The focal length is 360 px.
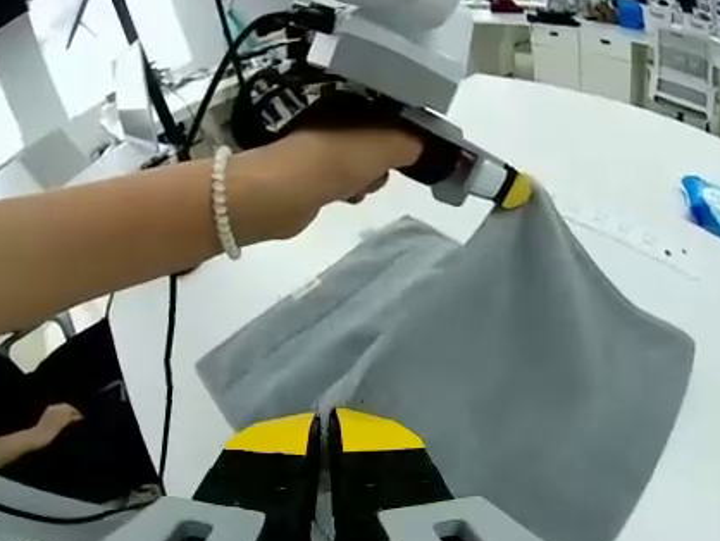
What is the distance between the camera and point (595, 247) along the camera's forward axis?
392mm

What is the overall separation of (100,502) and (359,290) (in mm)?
651

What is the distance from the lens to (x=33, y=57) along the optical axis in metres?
2.357

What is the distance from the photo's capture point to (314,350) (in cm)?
36.4

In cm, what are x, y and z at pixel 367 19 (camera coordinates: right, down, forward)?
(0.7, -10.7, 13.0)

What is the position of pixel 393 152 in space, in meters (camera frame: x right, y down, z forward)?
(0.017, -0.057, 0.170)

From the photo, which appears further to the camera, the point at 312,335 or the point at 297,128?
the point at 312,335

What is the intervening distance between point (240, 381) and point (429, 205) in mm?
351

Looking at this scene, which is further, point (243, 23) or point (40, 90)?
point (40, 90)

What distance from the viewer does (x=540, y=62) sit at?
219.4 cm

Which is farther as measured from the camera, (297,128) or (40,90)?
(40,90)

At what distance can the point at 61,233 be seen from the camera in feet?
0.365

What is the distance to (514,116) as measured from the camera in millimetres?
719

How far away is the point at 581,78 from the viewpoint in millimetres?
1995

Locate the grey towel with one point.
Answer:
[502, 350]

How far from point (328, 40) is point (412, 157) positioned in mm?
71

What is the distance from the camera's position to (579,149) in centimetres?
57.1

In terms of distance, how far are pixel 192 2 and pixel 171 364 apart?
487.2cm
